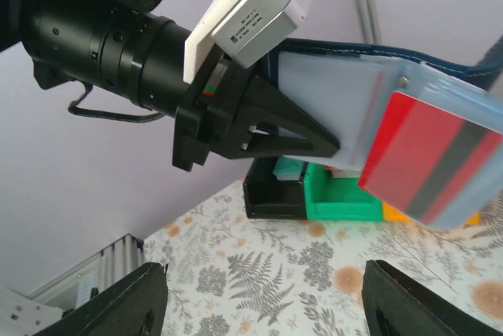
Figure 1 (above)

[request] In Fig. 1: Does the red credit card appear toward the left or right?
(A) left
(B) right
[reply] B
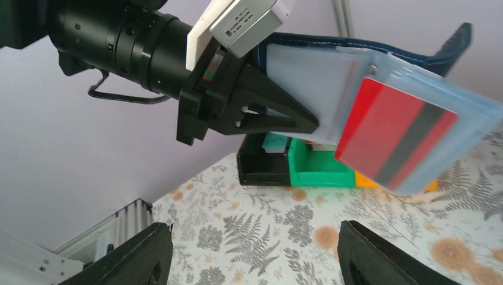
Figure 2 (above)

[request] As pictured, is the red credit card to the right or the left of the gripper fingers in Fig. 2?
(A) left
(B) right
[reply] B
